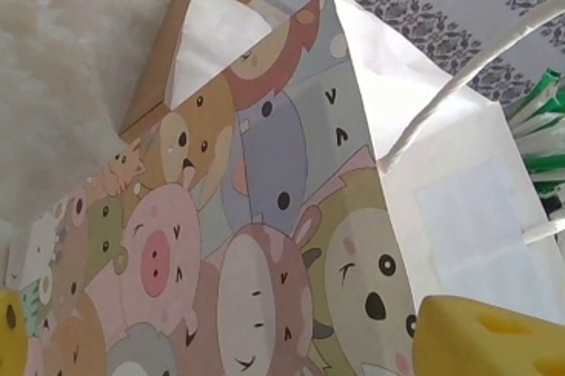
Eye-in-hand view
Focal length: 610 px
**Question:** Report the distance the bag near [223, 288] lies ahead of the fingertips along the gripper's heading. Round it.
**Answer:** Around 3 inches.

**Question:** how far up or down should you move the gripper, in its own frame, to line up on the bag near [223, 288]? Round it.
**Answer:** 3 inches down.

